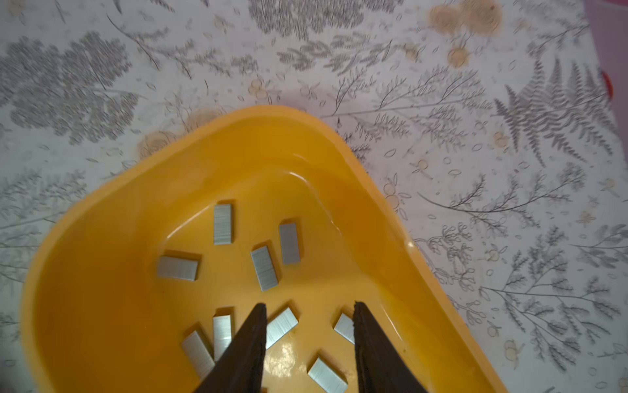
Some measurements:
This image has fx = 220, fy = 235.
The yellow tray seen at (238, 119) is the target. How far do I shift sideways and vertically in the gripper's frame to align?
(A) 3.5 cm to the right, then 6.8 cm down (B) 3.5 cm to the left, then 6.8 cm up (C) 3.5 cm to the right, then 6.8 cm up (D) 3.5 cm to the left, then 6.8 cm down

(B) 3.5 cm to the left, then 6.8 cm up

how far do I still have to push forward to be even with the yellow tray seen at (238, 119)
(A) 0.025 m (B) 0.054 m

(B) 0.054 m

